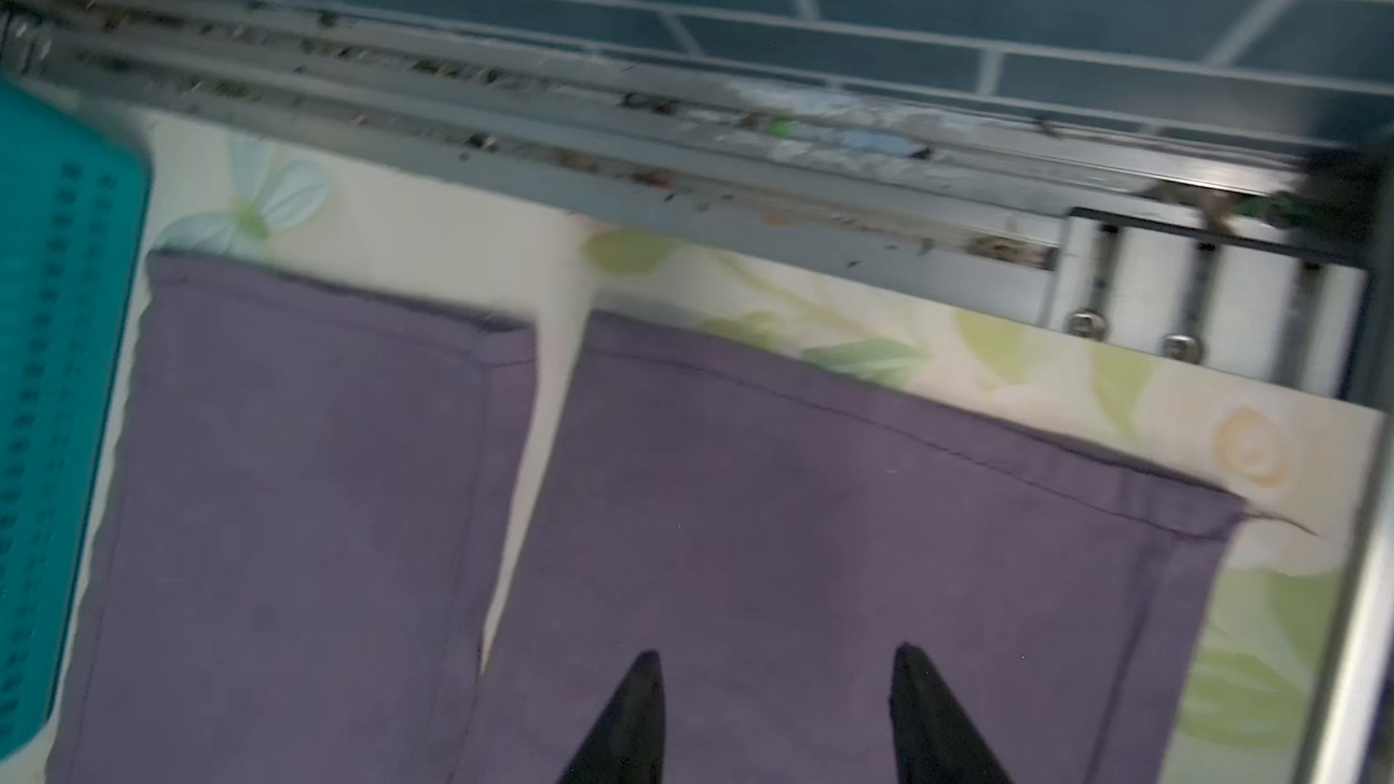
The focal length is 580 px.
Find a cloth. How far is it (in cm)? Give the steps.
Location: (784, 520)
Edge pixels: (517, 569), (1160, 759)
Span in pixels = √((1160 - 517)² + (759 - 569)²) = 670 px
Real span ≈ 22.7 cm
Depth = focal length × real span / span in pixels = 580 × 22.7 / 670 = 19.7 cm
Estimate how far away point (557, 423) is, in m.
0.23
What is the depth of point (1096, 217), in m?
0.20
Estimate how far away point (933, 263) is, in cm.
21.8
